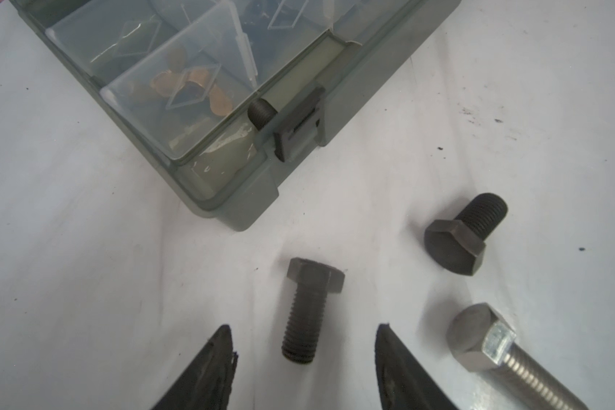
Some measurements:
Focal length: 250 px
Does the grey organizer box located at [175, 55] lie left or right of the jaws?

left

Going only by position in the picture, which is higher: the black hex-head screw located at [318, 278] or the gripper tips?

the black hex-head screw located at [318, 278]

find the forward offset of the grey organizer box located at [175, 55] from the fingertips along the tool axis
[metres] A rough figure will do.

about 0.07 m

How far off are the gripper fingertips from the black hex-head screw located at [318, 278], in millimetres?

about 22 mm

